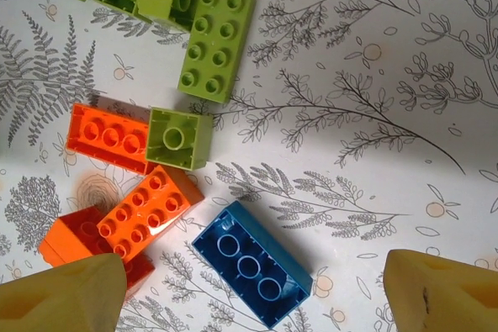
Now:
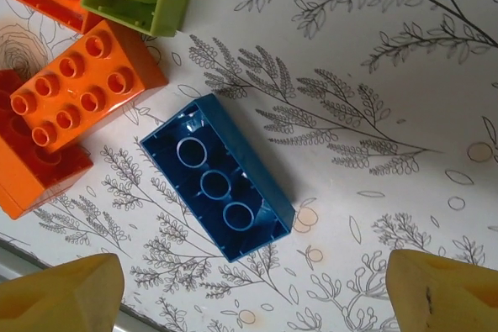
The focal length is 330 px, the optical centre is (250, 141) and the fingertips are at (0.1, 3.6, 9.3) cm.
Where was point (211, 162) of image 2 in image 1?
[243, 250]
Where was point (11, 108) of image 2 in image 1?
[98, 233]
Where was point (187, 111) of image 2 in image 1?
[221, 216]
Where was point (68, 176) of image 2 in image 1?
[137, 281]
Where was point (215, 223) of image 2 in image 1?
[253, 297]
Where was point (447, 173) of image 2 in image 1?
[418, 229]
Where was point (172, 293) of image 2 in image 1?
out of view
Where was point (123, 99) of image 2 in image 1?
[176, 215]
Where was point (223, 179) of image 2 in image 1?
[254, 262]
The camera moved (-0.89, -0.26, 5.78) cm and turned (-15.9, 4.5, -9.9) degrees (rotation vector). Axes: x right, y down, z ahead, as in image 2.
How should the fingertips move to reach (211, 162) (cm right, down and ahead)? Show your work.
Same point in image 1: (243, 250)
Lens distortion: small
Without the rotation = (243, 250) rotated by (15.9, -4.5, 9.9) degrees = (208, 151)
Parallax in y = 151 - 162 = -11 px
Pixels from centre = 151 - 141 = 10 px
Depth = (focal length * move down - pixels from centre * move ahead) / parallax = (330 * (-0.26) - 10 * 5.78) / (-11) = (-85.8 - 57.8) / (-11) = -143.6 / (-11) = 13.1 cm
Right of the camera = (x - centre x) * depth / focal length = (211 - 250) * 13.1 / 330 = -1.5 cm
Down from the camera = (y - centre y) * depth / focal length = (162 - 141) * 13.1 / 330 = 0.8 cm
From the fingertips = (right, down, depth) - fingertips = (-1.5, 0.8, 13.1) - (0.1, 3.6, 9.3) = (-1.6, -2.8, 3.8) cm
If I closed now, would that point be between the fingertips? no
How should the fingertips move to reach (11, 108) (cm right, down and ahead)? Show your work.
Same point in image 1: (98, 233)
Lens distortion: small
Without the rotation = (98, 233) rotated by (15.9, -4.5, 9.9) degrees = (64, 112)
Parallax in x = 64 - 11 = 53 px
Pixels from centre = 64 - 250 = -186 px
Depth = (focal length * move right - pixels from centre * move ahead) / parallax = (330 * (-0.89) - (-186) * 5.78) / 53 = (-293.7 - (-1075.08)) / 53 = 781.38 / 53 = 14.7 cm
Right of the camera ~ -10.8 cm
Down from the camera ~ -1.5 cm
From the fingertips = (right, down, depth) - fingertips = (-10.8, -1.5, 14.7) - (0.1, 3.6, 9.3) = (-10.9, -5.1, 5.4) cm
If I closed now, would that point be between the fingertips? no
